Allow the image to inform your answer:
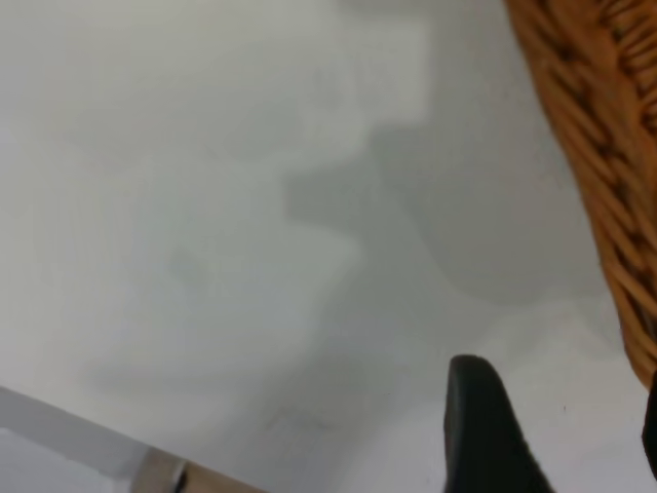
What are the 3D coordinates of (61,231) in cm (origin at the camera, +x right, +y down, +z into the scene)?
(-12.7, -1.0, 29.4)

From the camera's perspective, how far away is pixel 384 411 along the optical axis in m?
0.293

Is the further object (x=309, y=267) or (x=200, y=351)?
(x=200, y=351)

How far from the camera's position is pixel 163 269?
0.290 metres

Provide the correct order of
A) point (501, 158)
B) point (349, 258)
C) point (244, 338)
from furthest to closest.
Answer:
point (244, 338)
point (349, 258)
point (501, 158)

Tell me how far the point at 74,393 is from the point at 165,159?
5.26 inches

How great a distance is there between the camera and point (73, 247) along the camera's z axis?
11.62 inches

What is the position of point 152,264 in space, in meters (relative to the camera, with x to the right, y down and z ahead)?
(-0.084, 0.005, 0.291)

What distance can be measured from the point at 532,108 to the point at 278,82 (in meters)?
0.101

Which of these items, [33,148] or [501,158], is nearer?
[501,158]

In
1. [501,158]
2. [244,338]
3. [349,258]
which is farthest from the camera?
[244,338]

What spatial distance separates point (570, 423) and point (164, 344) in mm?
189

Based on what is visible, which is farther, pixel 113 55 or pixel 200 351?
pixel 200 351

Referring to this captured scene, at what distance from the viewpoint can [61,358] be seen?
0.315 metres

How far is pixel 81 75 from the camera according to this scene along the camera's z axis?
0.886 feet

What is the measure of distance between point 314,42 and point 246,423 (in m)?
0.180

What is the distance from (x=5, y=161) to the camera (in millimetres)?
288

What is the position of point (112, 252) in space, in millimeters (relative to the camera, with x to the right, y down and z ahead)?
(-103, -1, 292)

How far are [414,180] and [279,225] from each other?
62 millimetres

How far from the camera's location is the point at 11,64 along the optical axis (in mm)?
274

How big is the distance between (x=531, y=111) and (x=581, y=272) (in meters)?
0.069

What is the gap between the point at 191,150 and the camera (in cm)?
27.1

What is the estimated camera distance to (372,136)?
25.7 centimetres
